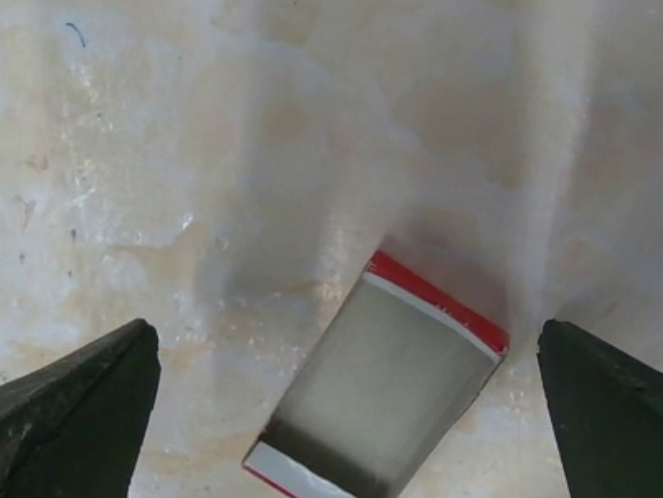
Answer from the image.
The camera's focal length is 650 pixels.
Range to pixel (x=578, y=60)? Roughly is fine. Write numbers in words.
One hundred twenty-nine millimetres.
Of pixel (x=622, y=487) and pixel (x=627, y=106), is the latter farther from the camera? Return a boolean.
True
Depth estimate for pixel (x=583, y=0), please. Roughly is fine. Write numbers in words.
One hundred twenty-six millimetres.
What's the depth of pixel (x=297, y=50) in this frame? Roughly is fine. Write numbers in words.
One hundred forty-two millimetres.
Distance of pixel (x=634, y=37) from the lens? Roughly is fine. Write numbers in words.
One hundred twenty-six millimetres.
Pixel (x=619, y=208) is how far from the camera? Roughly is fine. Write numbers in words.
One hundred thirty-six millimetres.
